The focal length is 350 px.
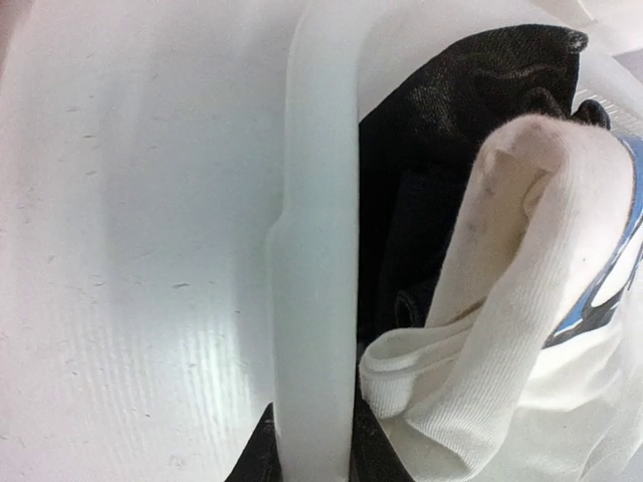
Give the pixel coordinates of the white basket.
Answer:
(316, 252)

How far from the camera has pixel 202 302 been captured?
0.167 metres

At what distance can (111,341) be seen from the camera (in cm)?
15.4

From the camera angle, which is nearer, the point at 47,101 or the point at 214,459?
the point at 47,101

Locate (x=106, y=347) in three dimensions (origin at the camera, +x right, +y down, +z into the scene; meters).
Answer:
(-0.108, 0.055, 0.153)

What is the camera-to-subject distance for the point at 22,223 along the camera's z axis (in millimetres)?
133

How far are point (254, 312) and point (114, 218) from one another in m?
0.086

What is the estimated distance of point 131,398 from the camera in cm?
15.9

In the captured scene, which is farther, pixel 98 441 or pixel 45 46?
pixel 98 441

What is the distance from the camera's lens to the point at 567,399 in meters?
0.157

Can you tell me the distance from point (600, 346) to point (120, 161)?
297 mm

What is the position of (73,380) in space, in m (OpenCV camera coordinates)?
(-0.132, 0.076, 0.148)

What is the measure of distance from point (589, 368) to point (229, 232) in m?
0.231

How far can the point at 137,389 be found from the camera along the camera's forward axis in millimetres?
160

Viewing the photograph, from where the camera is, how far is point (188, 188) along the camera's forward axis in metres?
0.159

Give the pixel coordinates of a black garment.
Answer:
[452, 132]

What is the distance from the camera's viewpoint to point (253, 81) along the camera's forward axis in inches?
6.38

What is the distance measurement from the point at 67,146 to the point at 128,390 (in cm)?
13.2
